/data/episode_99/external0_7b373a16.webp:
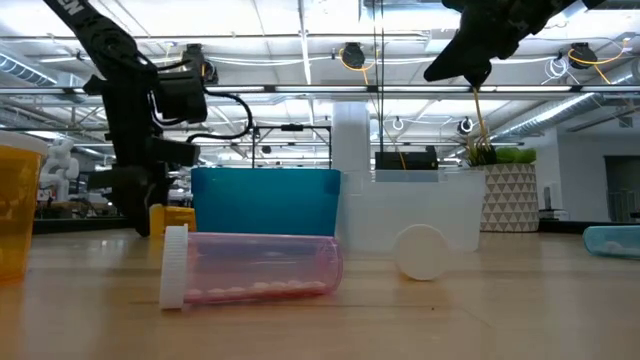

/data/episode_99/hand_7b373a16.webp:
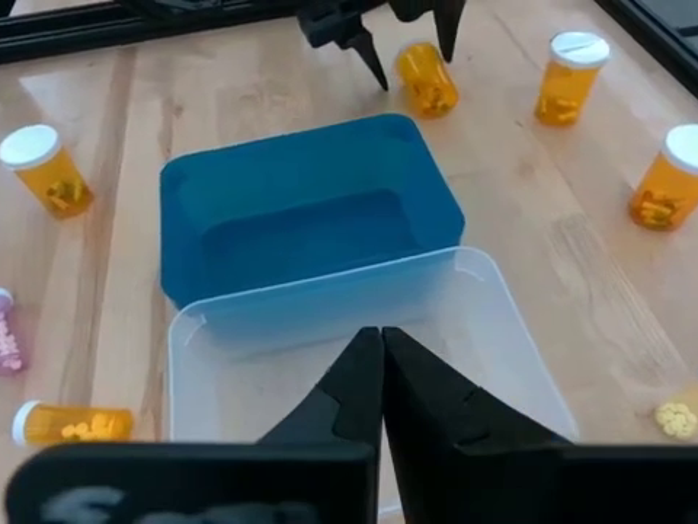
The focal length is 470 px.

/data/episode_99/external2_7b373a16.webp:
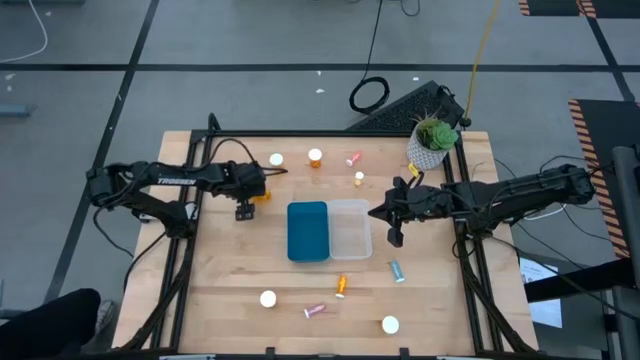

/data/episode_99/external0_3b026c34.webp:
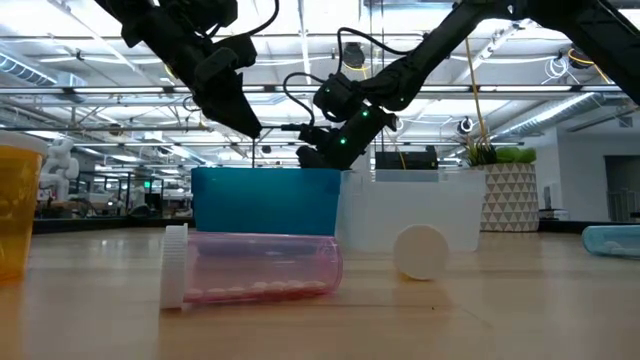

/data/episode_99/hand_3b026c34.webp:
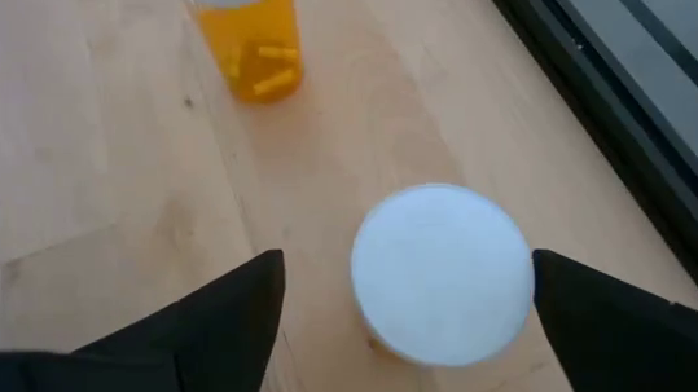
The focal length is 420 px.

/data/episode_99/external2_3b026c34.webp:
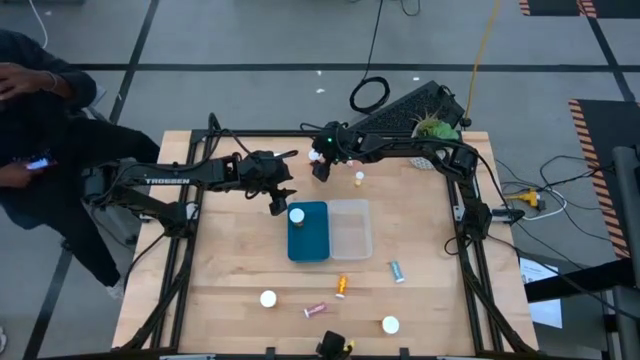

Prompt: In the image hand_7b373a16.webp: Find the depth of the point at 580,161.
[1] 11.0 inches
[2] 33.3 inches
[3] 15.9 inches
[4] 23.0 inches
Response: 3

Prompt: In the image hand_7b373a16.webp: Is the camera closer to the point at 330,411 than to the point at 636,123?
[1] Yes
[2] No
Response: 1

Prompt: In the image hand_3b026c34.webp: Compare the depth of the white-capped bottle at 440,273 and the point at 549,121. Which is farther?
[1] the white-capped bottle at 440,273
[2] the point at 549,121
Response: 2

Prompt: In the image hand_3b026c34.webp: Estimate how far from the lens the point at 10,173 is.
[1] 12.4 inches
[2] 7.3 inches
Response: 2

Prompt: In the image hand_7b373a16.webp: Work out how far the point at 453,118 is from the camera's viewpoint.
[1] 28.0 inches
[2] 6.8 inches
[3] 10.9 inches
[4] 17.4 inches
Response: 4

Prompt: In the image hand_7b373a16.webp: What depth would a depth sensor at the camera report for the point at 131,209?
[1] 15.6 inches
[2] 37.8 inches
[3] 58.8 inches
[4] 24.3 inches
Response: 1

